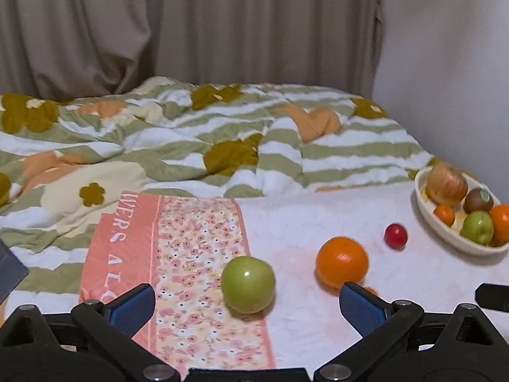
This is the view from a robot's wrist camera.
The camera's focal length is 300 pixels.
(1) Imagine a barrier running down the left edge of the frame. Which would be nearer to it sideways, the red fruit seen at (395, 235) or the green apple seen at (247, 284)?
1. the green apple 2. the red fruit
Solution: 1
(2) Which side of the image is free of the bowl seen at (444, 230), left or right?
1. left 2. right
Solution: 1
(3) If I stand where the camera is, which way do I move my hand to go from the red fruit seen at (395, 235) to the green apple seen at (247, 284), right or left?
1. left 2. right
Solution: 1
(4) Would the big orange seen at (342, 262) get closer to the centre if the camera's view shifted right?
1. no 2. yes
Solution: 2
